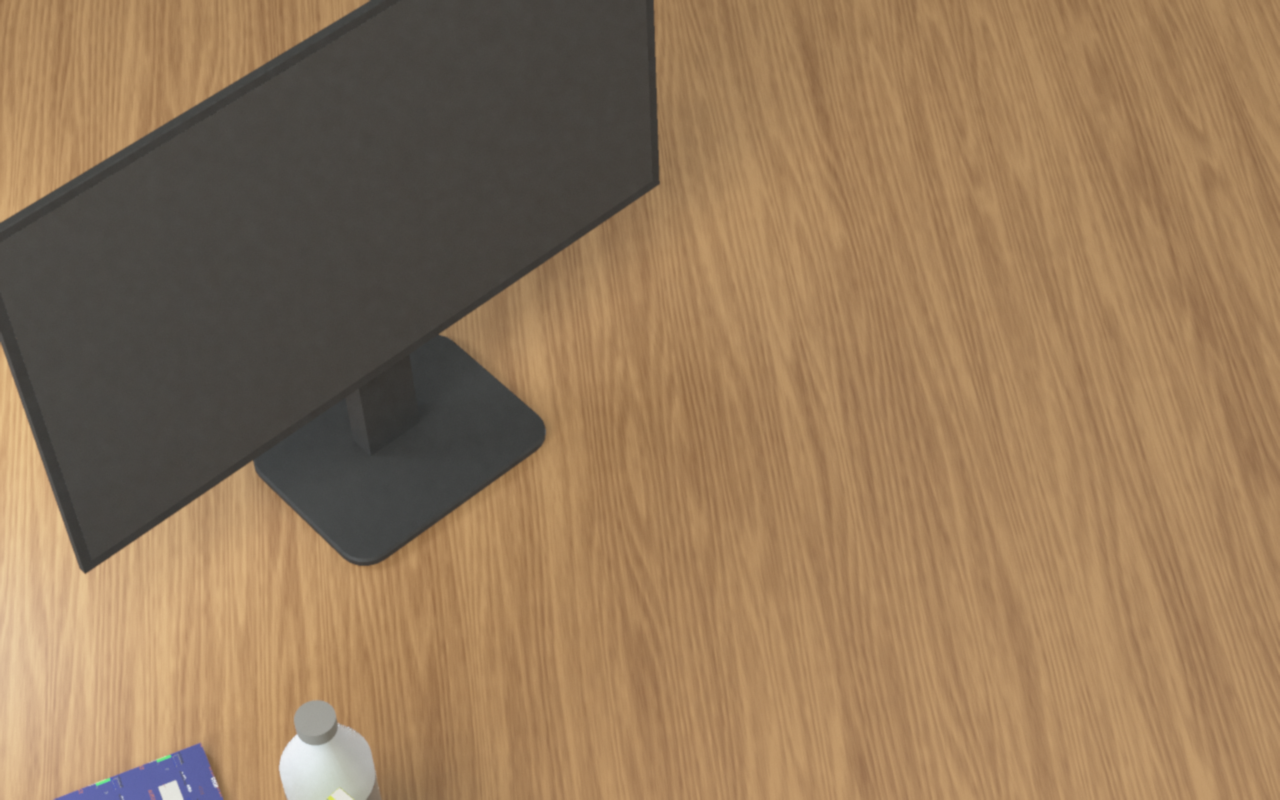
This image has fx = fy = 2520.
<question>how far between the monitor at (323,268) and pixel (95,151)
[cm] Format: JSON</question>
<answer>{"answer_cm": 57}</answer>
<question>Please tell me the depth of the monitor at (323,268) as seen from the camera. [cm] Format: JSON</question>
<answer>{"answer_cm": 198}</answer>
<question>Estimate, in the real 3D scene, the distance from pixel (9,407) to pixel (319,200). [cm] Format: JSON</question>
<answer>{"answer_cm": 49}</answer>
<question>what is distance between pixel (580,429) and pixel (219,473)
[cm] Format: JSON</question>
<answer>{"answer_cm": 34}</answer>
